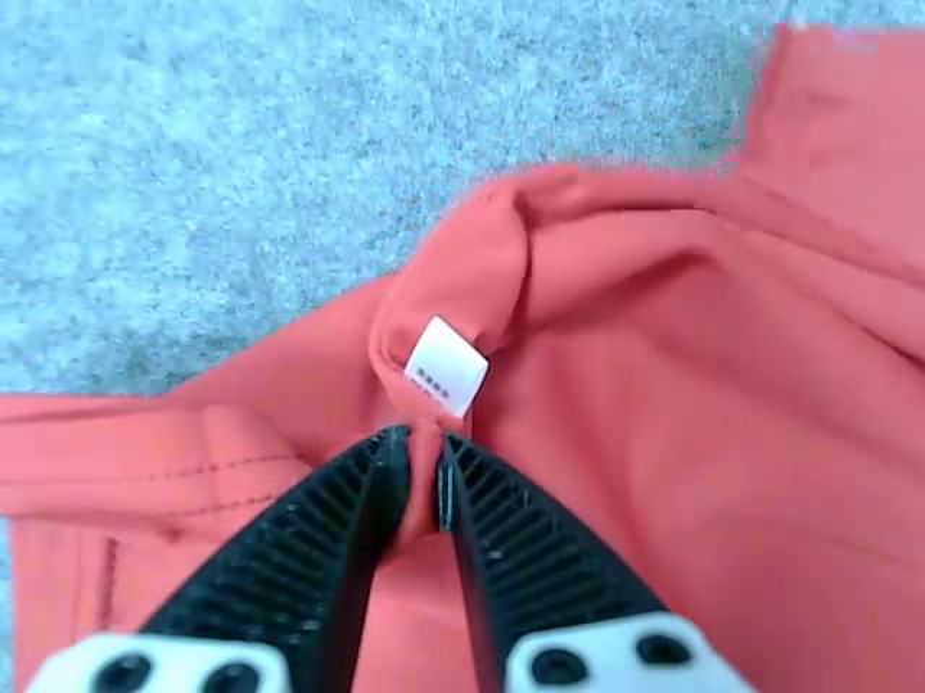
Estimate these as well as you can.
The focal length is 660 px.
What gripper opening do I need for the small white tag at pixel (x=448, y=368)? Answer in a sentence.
The small white tag at pixel (x=448, y=368) has a width of 1.6 centimetres.
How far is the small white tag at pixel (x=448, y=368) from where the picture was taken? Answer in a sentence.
The estimated depth of the small white tag at pixel (x=448, y=368) from the camera is 13.6 centimetres.
